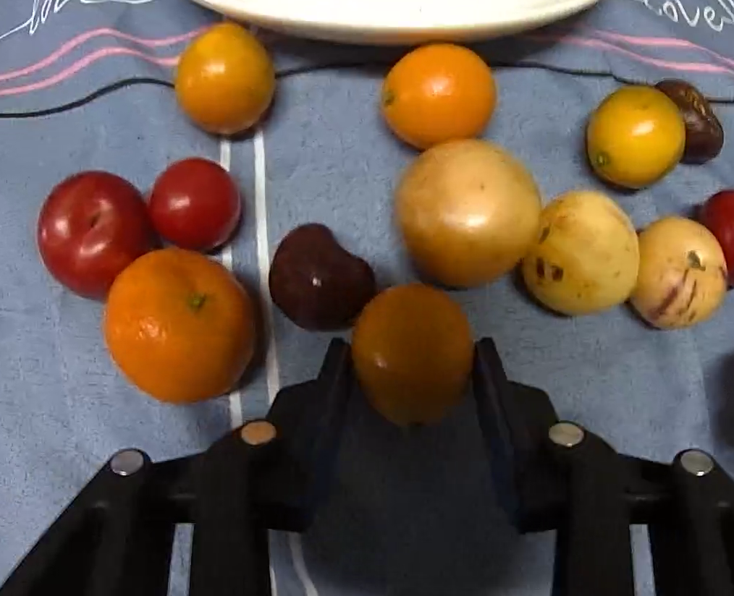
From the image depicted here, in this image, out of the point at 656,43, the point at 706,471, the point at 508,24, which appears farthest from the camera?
the point at 656,43

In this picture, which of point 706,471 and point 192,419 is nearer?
point 706,471

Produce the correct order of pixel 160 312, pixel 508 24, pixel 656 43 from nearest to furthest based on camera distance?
pixel 160 312, pixel 508 24, pixel 656 43

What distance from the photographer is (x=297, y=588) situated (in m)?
0.119

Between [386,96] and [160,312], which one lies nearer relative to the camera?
[160,312]

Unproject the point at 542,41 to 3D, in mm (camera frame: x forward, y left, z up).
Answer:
(162, -77, 113)

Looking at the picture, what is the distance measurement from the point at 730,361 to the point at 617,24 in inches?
6.74

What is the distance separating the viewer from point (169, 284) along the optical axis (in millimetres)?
108

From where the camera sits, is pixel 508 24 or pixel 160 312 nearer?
pixel 160 312

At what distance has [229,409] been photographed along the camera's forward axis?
0.437 ft

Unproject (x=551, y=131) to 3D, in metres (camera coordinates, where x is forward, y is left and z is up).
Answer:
(0.155, -0.072, 0.065)

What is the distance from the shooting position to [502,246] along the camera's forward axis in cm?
12.1

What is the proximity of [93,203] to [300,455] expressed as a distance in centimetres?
9.4

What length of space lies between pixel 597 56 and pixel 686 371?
14.2 cm

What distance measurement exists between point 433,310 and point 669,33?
20.8 centimetres

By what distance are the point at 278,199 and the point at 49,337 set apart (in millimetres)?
103

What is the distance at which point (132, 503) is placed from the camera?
0.208 ft

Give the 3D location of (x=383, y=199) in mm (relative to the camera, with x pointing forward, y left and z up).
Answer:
(150, -5, 33)

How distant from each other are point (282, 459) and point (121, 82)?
16.6 cm

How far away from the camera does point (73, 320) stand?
0.136 metres

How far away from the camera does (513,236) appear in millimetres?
120

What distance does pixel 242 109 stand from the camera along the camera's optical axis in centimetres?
13.8

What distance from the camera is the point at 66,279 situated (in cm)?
11.5
